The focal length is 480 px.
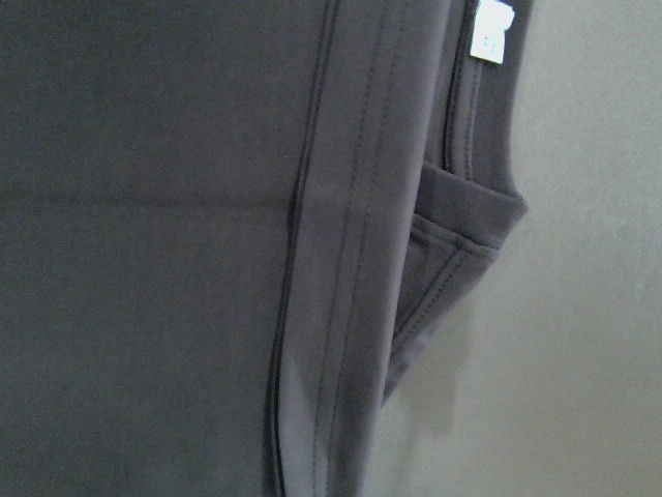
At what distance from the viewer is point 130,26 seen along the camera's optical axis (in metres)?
0.134

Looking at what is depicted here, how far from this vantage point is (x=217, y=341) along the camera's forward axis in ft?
0.490

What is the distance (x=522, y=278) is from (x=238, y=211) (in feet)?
0.334

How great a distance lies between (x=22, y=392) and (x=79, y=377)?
16 millimetres

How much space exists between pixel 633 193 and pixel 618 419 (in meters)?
0.088

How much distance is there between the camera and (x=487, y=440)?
175 millimetres

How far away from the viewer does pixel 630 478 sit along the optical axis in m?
0.190

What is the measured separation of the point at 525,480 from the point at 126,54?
0.199 meters

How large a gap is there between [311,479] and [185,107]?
125mm

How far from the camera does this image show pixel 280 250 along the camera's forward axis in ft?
0.492

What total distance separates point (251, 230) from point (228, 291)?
20 millimetres

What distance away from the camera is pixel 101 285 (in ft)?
0.462

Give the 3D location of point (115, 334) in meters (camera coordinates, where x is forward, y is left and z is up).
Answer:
(0.143, 0.065, -0.026)

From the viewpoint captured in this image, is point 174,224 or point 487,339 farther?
point 487,339

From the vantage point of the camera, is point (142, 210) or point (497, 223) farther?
point (497, 223)

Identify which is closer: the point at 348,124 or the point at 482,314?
the point at 348,124

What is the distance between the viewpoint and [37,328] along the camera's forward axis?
13.9 cm

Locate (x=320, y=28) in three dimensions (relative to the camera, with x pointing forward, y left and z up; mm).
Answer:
(144, 4, 66)

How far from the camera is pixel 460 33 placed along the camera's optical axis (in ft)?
0.505

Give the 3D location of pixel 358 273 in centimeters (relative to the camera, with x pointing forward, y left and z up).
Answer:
(15.1, -0.8, -0.8)

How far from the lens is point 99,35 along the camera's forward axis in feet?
0.436
